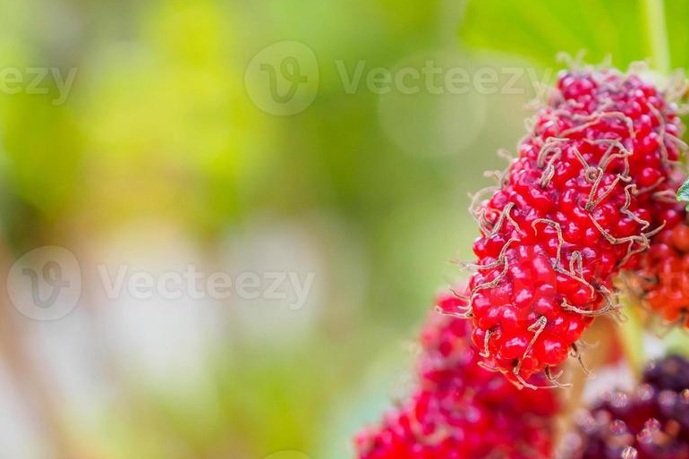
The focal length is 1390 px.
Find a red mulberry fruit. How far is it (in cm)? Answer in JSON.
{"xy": [569, 217], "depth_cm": 10.8}
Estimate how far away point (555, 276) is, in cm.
10.6
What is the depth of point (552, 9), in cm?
15.4
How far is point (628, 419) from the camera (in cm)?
13.4
